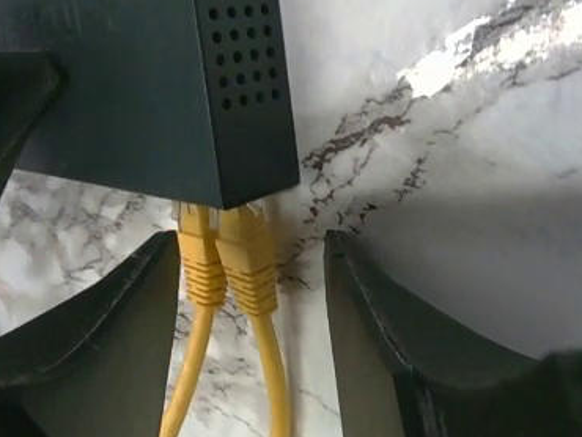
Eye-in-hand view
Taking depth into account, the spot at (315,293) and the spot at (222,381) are 0.067 m apart.
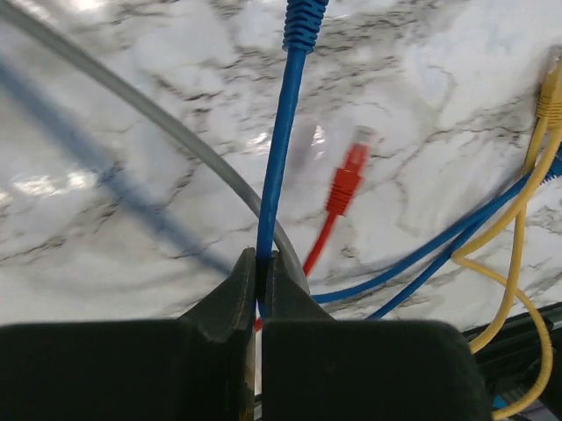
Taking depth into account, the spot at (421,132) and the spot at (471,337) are 0.227 m apart.
